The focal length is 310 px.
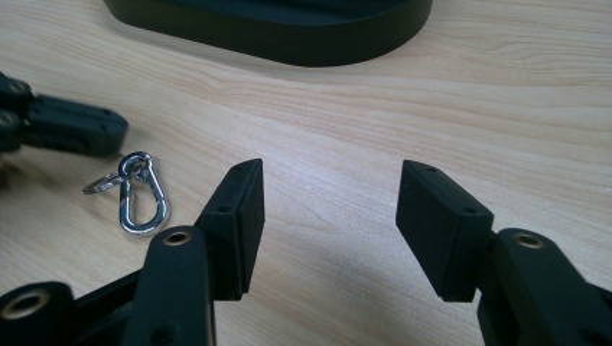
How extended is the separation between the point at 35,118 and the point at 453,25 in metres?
0.247

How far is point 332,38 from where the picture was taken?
0.611 feet

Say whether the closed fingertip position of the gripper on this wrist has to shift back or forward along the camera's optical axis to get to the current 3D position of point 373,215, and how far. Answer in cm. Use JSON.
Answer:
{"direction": "forward", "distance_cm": 3.2}

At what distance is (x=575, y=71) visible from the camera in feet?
0.588

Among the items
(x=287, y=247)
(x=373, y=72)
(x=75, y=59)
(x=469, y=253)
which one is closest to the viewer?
(x=469, y=253)

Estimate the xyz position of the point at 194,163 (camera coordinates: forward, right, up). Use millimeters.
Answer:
(172, -61, 5)

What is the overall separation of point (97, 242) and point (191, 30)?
0.158 m

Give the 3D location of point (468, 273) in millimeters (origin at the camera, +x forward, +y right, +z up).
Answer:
(74, 39, -24)

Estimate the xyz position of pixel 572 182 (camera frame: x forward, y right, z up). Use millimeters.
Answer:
(143, 122, -4)

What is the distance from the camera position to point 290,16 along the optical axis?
0.771 feet

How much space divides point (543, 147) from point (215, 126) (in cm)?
17.4

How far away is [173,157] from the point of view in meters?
0.176

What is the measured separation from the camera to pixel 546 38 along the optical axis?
19.6 cm

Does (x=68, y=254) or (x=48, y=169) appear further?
(x=48, y=169)

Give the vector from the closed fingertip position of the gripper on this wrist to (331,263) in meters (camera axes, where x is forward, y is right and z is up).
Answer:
(0.022, 0.002, -0.032)

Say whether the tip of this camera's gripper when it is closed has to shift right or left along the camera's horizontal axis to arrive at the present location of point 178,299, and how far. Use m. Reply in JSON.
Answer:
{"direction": "left", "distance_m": 0.030}

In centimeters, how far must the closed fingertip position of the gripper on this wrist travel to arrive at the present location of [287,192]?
4.7

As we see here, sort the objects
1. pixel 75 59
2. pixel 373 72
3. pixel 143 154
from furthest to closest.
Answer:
pixel 75 59 > pixel 373 72 > pixel 143 154

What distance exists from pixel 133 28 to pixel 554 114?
30.0 centimetres

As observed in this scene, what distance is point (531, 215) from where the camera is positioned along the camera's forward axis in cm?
13.6

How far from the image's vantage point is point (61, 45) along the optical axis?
254 millimetres

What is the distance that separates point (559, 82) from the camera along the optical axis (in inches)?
6.91

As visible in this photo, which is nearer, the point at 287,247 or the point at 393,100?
the point at 287,247

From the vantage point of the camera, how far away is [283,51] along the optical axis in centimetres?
20.1

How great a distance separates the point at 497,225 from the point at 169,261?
13.3 centimetres

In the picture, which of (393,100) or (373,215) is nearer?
(373,215)

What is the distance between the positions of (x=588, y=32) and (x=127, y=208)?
0.946ft
